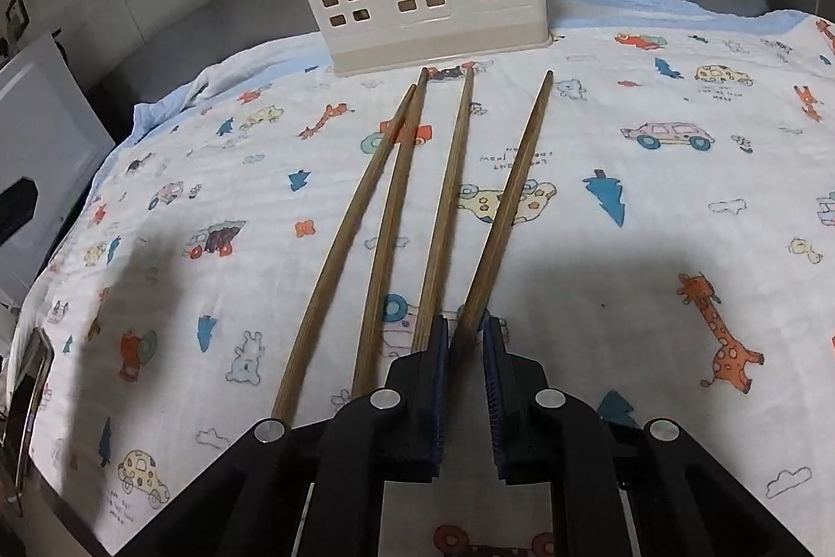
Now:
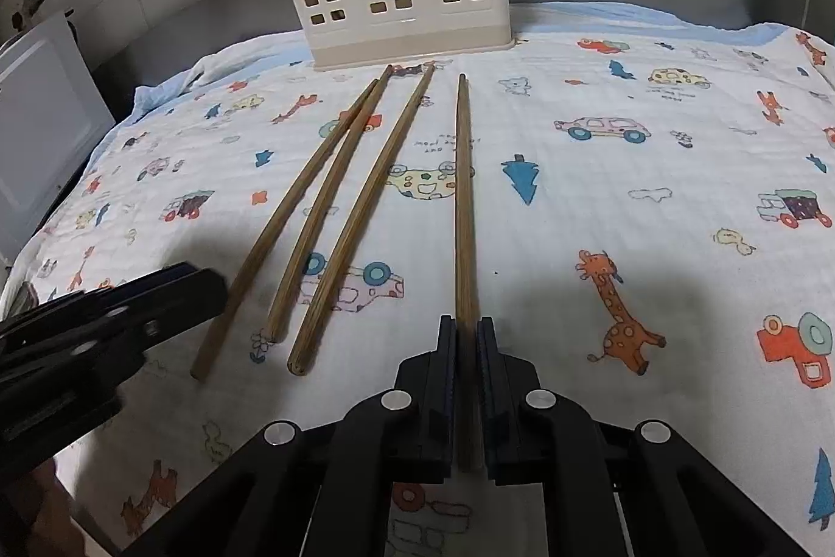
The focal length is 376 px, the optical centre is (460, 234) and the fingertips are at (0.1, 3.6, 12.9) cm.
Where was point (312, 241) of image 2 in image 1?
[386, 280]
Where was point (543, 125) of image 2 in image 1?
[611, 134]
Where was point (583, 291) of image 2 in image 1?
[688, 316]
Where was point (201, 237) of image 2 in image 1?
[241, 278]
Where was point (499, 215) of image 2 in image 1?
[593, 239]
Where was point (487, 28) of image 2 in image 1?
[526, 26]
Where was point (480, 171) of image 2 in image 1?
[562, 190]
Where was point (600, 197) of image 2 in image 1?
[684, 213]
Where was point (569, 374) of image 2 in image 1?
[683, 401]
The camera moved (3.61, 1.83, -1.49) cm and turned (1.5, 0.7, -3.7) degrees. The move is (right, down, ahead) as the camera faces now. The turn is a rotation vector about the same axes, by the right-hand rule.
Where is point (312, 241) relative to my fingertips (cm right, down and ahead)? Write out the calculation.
Match in image 1: (386, 280)
Lens distortion: too large to triangulate
Depth: about 17.0 cm
Right of the camera: about -7.1 cm
Down from the camera: about 0.3 cm
From the fingertips = (right, down, depth) - fingertips = (-7.1, 0.3, 17.0) - (0.1, 3.6, 12.9) = (-7.2, -3.3, 4.1) cm
Would the fingertips close on that exact spot? no
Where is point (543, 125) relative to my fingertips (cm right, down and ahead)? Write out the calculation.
Match in image 1: (611, 134)
Lens distortion: too large to triangulate
Depth: about 20.9 cm
Right of the camera: about 4.8 cm
Down from the camera: about -6.3 cm
From the fingertips = (right, down, depth) - fingertips = (4.8, -6.3, 20.9) - (0.1, 3.6, 12.9) = (4.7, -9.9, 8.0) cm
Would the fingertips close on that exact spot? no
